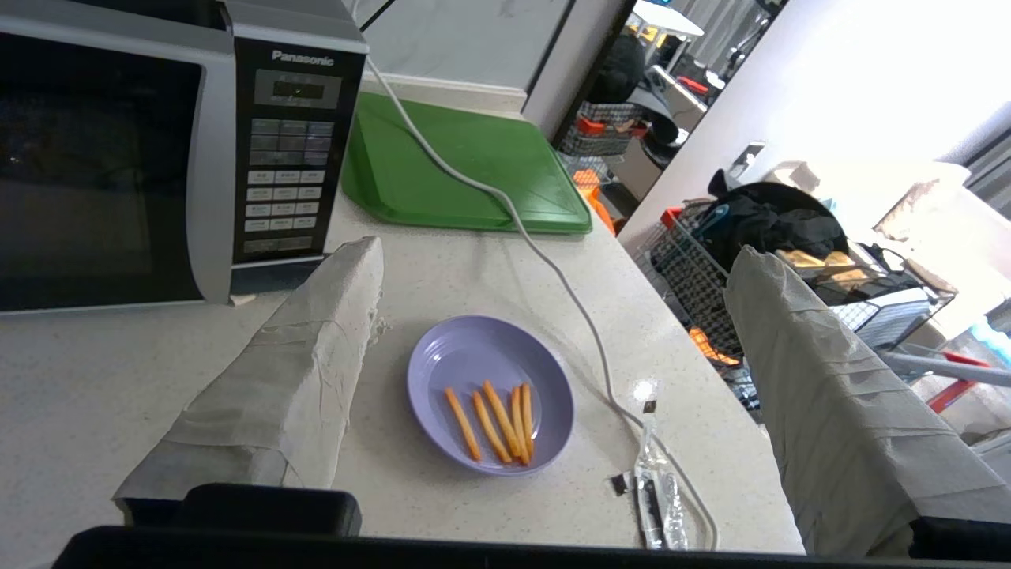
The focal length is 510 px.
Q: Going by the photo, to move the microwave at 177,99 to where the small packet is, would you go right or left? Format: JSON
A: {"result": "right"}
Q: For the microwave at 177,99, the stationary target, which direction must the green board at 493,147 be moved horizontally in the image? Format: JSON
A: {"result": "left"}
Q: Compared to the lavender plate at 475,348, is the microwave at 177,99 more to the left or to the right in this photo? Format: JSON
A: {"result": "left"}
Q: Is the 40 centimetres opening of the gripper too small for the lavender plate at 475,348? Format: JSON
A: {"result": false}
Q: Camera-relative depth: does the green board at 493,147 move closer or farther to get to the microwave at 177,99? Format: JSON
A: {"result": "closer"}
